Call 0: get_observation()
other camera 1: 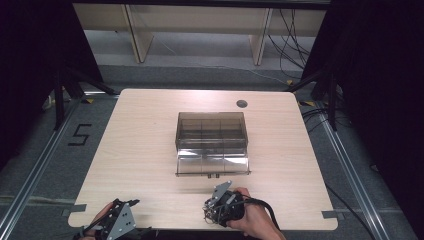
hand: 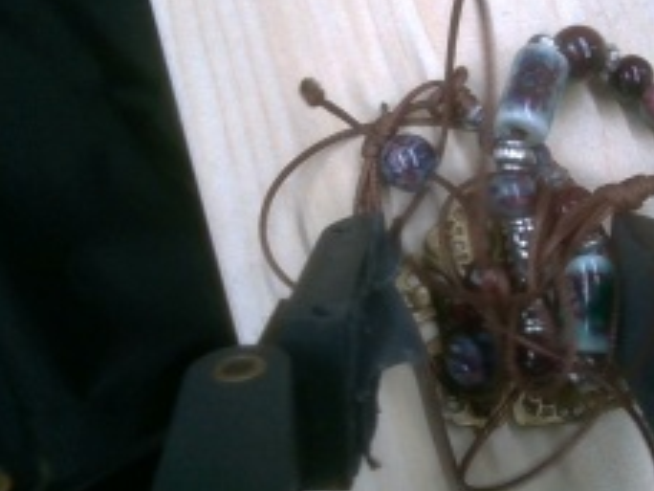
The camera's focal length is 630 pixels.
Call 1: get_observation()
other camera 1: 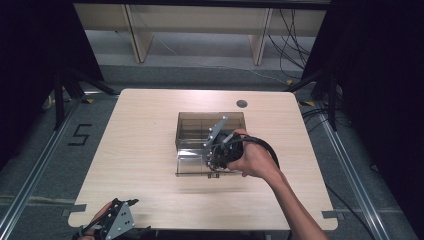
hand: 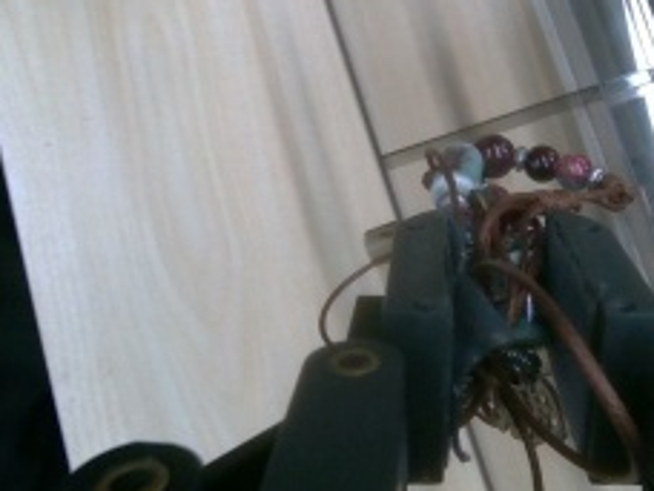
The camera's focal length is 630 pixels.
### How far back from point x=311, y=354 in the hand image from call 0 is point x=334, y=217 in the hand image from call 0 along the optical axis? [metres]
0.04

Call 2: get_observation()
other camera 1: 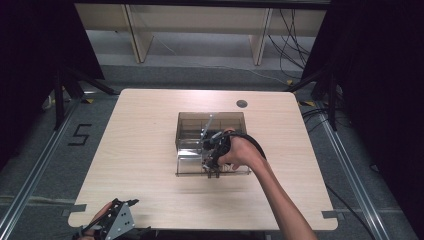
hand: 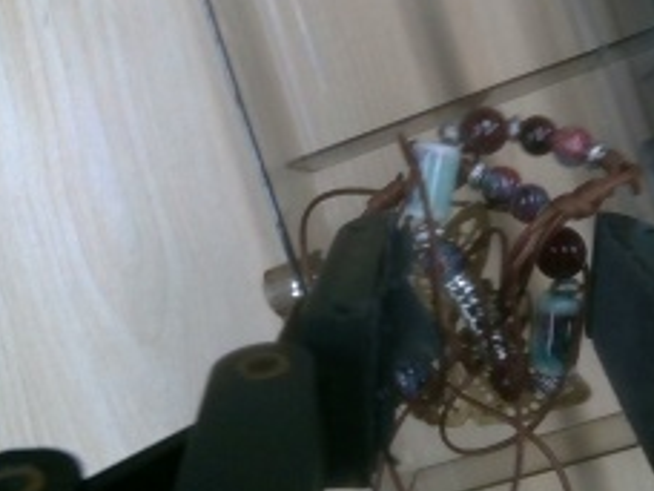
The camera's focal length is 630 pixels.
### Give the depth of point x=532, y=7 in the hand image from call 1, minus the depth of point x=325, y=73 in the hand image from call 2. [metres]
0.05

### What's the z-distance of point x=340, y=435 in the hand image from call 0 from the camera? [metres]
0.07

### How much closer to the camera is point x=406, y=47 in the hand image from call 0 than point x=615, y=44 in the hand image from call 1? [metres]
0.13

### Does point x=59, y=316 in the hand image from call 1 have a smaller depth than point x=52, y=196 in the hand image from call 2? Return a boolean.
false

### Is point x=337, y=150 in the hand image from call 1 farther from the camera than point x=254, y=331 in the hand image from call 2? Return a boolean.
true

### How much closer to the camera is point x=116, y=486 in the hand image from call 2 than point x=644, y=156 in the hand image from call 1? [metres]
0.17

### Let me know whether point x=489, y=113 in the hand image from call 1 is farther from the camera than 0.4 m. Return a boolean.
false

